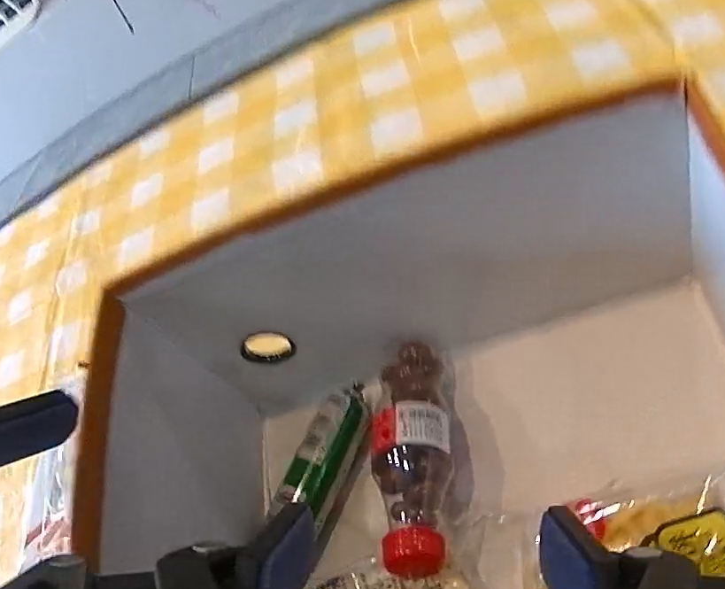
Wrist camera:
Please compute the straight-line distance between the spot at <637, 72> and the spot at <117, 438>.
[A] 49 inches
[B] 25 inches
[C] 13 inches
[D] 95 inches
C
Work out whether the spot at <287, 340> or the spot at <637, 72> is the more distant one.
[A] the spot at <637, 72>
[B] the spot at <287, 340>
A
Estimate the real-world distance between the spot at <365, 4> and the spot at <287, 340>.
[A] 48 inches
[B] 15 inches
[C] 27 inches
A
